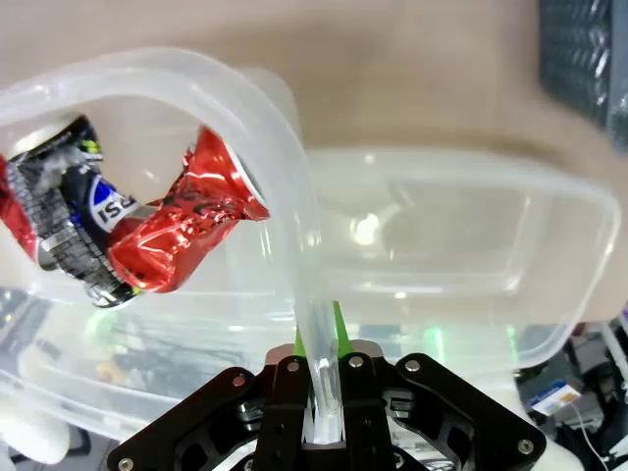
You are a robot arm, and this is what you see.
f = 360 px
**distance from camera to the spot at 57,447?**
43.3 cm

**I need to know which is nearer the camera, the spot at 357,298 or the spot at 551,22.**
The spot at 551,22

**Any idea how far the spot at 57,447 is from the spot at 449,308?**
68.3 cm

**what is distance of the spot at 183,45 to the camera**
26.9 cm

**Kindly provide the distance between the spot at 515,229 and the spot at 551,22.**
21.7 cm

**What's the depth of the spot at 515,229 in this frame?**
34.2 cm

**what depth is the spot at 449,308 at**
41.3 cm

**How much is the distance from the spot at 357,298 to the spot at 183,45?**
32.9 cm

